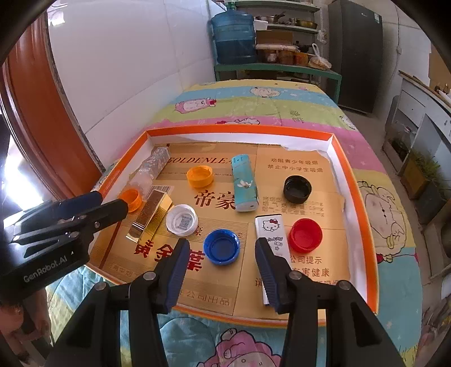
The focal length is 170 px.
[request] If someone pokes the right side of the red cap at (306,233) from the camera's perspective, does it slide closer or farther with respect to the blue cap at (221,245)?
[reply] Closer.
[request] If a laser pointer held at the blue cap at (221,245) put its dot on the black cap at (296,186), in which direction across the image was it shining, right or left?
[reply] Right.
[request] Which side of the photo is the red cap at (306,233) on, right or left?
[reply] Right.
